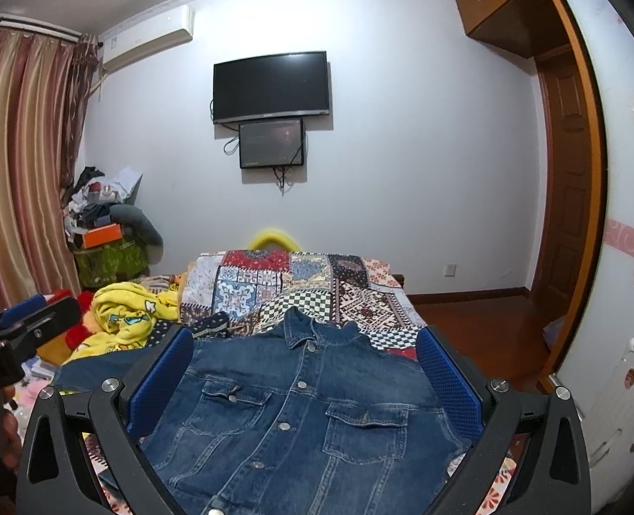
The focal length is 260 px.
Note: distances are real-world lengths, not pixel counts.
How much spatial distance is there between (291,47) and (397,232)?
4.565ft

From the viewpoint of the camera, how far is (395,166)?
1525mm

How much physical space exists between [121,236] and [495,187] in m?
2.543

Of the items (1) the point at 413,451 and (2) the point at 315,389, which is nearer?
(1) the point at 413,451

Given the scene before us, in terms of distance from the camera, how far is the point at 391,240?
1.678m

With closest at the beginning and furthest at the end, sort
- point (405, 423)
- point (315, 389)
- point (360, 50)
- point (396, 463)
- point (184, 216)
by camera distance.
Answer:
1. point (396, 463)
2. point (405, 423)
3. point (315, 389)
4. point (360, 50)
5. point (184, 216)

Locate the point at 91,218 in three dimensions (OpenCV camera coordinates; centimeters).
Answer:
(-139.5, -23.9, 118.3)

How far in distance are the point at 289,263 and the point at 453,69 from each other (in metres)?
1.705

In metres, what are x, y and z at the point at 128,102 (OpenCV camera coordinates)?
(-1.382, -1.158, 1.334)

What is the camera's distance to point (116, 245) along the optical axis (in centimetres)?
130.5

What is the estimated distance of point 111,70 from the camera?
1202mm

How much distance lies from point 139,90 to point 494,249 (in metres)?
2.916

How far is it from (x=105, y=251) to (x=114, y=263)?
3.85 inches

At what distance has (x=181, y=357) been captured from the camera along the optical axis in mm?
90

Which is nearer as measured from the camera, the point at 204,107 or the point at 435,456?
the point at 435,456

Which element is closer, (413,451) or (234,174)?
(413,451)

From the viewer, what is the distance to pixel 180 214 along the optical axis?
1.617 meters

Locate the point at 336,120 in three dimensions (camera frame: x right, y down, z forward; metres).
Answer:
(0.124, -0.824, 1.438)

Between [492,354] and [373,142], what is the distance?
1444 millimetres

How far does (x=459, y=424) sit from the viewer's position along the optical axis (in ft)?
0.217

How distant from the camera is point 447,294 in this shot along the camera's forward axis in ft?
5.880

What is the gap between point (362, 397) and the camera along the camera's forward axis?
15.77 inches

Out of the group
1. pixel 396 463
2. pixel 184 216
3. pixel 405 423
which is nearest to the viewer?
pixel 396 463
